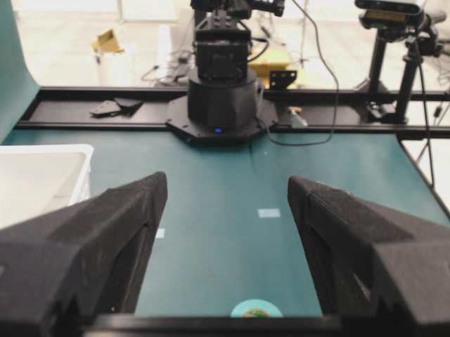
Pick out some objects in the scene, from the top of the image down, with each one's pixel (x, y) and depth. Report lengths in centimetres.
- yellow plastic object: [107, 41]; 253.0 cm
- black plastic part: [380, 48]; 90.1 cm
- yellow plastic object: [274, 59]; 117.8 cm
- black plastic part: [413, 60]; 81.2 cm
- black plastic part: [225, 60]; 75.4 cm
- white plastic bin: [115, 69]; 243.7 cm
- black plastic part: [279, 80]; 97.8 cm
- black plastic part: [232, 106]; 77.5 cm
- black plastic part: [129, 107]; 89.4 cm
- black plastic part: [108, 108]; 89.1 cm
- black plastic part: [386, 114]; 88.4 cm
- black plastic part: [178, 120]; 81.7 cm
- white plastic bin: [35, 181]; 53.3 cm
- green and white tape roll: [257, 308]; 46.1 cm

